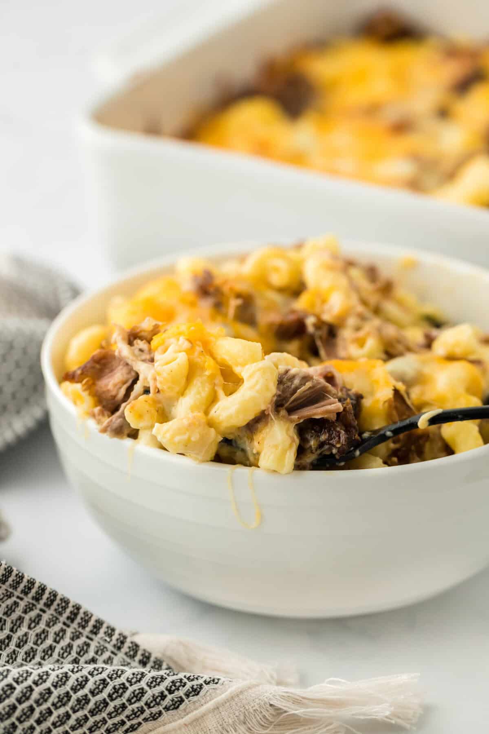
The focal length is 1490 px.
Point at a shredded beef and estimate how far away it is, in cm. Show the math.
Position in the image: (105, 378)
Opposite edges: (78, 367), (130, 390)
Size in the image = sqrt((130 - 78)^2 + (390 - 367)^2) = 57 px
Real size: about 2.0 cm
Distance = focal length * real size / size in the image = 1490 * 2.0 / 57 = 52.3 cm
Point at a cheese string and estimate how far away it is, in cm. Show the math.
Position in the image: (253, 499)
Opposite edges: (234, 466), (252, 529)
Size in the image = sqrt((252 - 234)^2 + (529 - 466)^2) = 66 px
Real size: about 2.1 cm
Distance = focal length * real size / size in the image = 1490 * 2.1 / 66 = 47.4 cm
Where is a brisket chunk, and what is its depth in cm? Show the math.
Position in the image: (329, 433)
Opposite edges: (295, 466), (361, 399)
Size in the image = sqrt((361 - 295)^2 + (466 - 399)^2) = 94 px
Real size: about 3.0 cm
Distance = focal length * real size / size in the image = 1490 * 3.0 / 94 = 47.6 cm
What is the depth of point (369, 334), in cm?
54.0
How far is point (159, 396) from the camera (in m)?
0.489
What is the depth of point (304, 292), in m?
0.567
